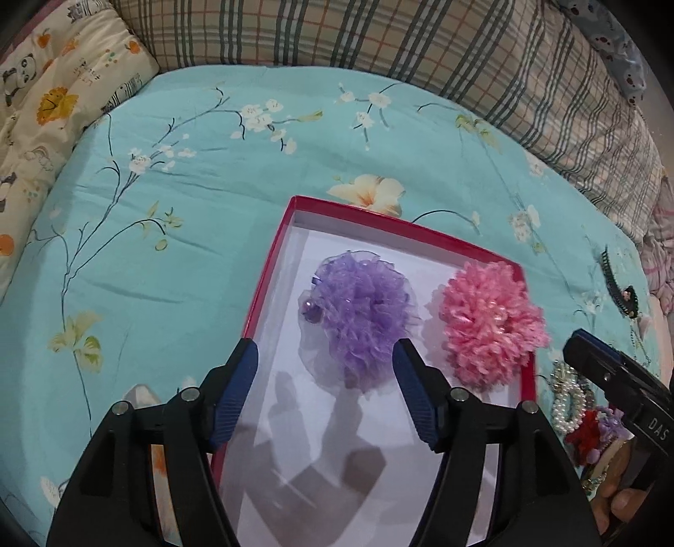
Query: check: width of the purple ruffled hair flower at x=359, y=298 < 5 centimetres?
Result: No.
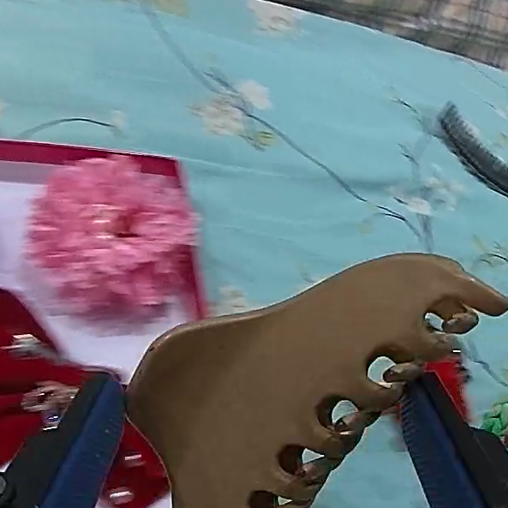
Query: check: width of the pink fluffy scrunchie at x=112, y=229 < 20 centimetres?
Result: Yes.
